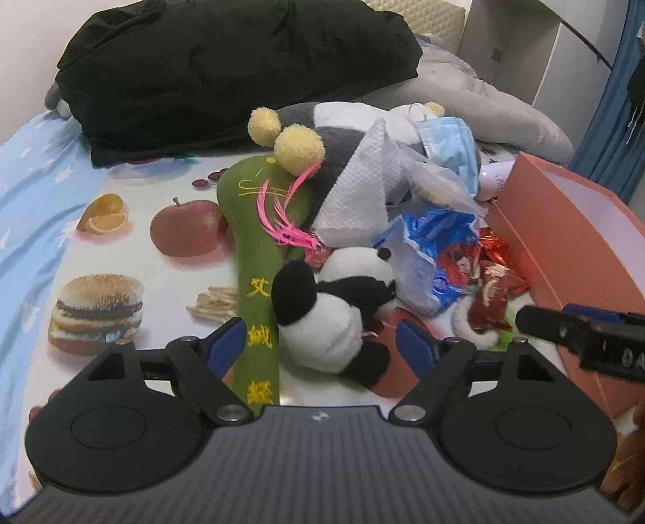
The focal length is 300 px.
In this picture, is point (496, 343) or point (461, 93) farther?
point (461, 93)

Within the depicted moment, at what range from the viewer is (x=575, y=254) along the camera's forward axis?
23.6 cm

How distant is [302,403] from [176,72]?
1.380ft

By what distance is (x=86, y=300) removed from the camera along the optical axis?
19.9 cm

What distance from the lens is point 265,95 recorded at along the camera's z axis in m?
0.380

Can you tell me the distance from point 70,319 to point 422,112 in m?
0.447

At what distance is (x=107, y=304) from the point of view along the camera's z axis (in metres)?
0.203

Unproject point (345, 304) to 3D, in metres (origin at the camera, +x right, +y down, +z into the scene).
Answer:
(0.015, 0.033, 0.193)

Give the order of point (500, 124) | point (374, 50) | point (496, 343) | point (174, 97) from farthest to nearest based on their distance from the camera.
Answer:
point (500, 124), point (374, 50), point (174, 97), point (496, 343)

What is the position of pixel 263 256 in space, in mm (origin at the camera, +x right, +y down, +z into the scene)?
(-45, 2, 229)

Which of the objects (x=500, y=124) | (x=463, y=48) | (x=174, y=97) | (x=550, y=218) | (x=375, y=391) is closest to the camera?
(x=375, y=391)

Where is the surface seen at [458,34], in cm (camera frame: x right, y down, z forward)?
(87.8, -140.0, 140.5)

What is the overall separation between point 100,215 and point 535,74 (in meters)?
2.190

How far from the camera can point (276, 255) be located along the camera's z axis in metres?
0.236

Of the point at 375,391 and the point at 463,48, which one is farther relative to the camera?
the point at 463,48

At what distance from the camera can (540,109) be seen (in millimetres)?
1391

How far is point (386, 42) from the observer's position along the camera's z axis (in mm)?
397

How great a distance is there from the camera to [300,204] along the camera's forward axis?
10.87 inches

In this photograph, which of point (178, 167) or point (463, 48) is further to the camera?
point (463, 48)

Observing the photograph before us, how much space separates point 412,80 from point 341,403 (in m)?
0.557

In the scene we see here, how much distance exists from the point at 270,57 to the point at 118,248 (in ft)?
1.107

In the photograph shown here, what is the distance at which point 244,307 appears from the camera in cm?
19.8

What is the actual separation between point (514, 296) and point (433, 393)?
11.82 inches
